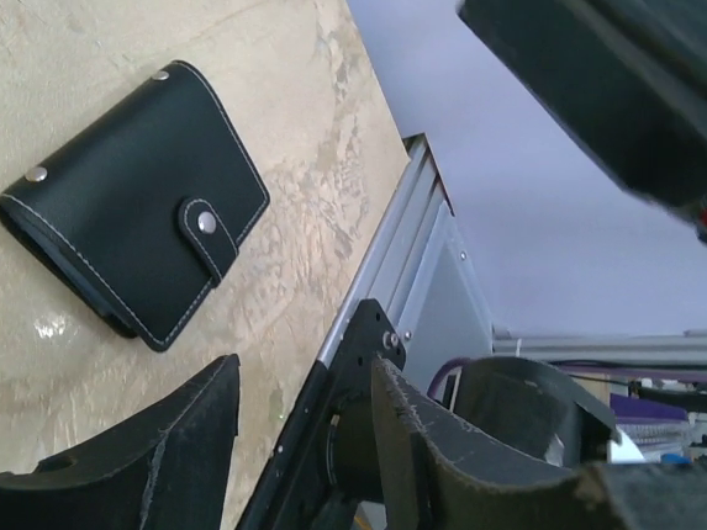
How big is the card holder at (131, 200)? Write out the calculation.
Real span ≈ 7.9 cm
Edges: (87, 129), (214, 288)
Span in pixels = sqrt((214 - 87)^2 + (288 - 129)^2) = 203 px
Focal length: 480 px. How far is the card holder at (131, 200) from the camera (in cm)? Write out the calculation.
Depth = focal length * real span / span in pixels = 480 * 7.9 / 203 = 18.7 cm
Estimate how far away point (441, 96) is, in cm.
42.4
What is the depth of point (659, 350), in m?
0.502
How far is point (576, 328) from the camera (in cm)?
55.9
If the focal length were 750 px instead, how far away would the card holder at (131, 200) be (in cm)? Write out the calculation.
Depth = focal length * real span / span in pixels = 750 * 7.9 / 203 = 29.2 cm
